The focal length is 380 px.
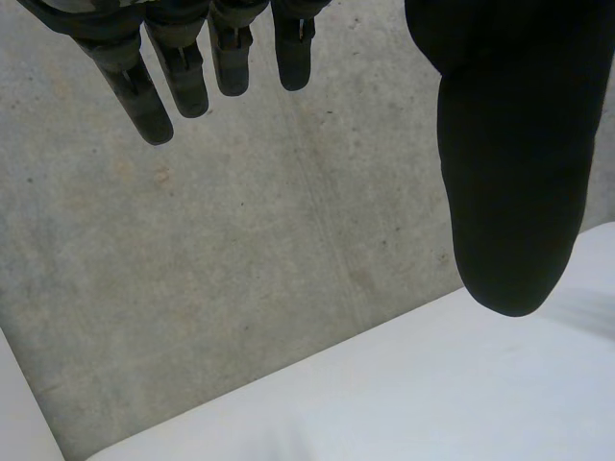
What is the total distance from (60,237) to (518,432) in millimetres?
698

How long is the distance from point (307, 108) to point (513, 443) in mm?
588

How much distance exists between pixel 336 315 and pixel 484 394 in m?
0.327

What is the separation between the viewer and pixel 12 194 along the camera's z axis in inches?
23.64

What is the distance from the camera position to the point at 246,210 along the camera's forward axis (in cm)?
68.6

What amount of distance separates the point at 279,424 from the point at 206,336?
0.697 feet

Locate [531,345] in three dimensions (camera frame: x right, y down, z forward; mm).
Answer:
(304, 152, 510)

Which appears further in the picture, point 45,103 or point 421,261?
point 421,261

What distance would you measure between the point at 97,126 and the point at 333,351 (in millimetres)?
574

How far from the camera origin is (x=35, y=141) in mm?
603

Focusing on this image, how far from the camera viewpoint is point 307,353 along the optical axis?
72.6 cm

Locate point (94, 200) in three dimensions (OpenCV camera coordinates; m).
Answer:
(-0.358, -0.056, 0.628)

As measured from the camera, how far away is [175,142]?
25.63 inches

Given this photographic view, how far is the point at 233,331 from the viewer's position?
2.273 ft

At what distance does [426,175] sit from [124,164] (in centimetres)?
56.4

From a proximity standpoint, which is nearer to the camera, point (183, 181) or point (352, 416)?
point (352, 416)

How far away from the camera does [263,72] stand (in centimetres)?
67.8

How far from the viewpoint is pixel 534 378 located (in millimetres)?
445

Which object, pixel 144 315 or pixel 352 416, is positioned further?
pixel 144 315

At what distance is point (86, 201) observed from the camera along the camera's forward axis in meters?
0.625

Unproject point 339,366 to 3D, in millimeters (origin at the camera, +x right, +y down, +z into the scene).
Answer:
(54, 230, 652)
